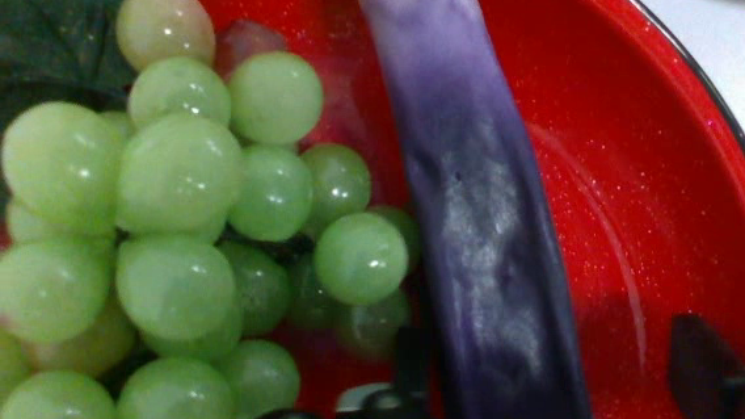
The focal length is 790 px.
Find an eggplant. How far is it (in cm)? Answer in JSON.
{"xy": [478, 251], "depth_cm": 17.7}
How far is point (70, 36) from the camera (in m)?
0.191
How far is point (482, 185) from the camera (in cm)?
17.7
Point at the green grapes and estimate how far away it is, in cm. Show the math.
Position in the image: (169, 279)
Edges: (176, 237), (179, 343)
Span in pixels = sqrt((179 - 176)**2 + (343 - 237)**2) = 106 px
Actual span ~ 2.0 cm
Distance = focal length * actual span / span in pixels = 790 * 2.0 / 106 = 14.9 cm
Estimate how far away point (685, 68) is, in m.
0.187
